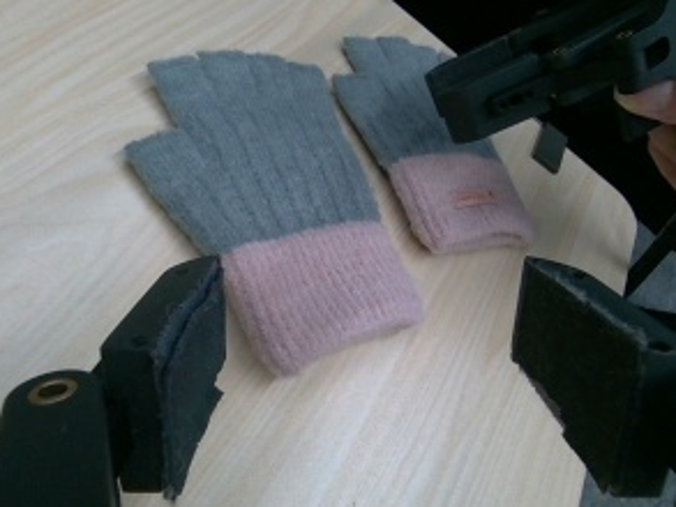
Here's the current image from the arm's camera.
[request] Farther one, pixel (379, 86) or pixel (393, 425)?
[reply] pixel (379, 86)
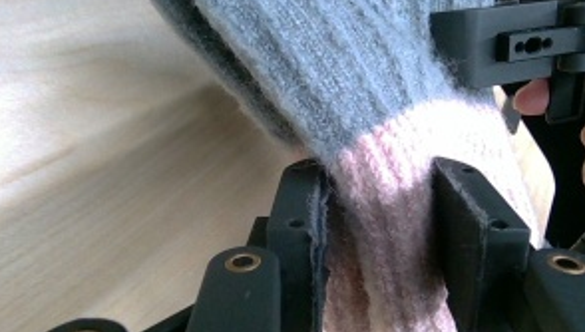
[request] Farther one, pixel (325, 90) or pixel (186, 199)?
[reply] pixel (186, 199)
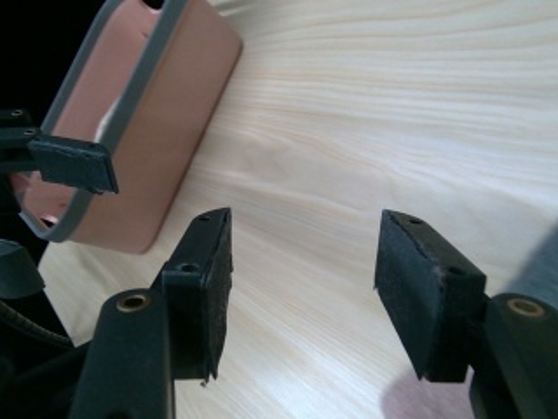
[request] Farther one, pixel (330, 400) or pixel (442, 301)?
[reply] pixel (330, 400)
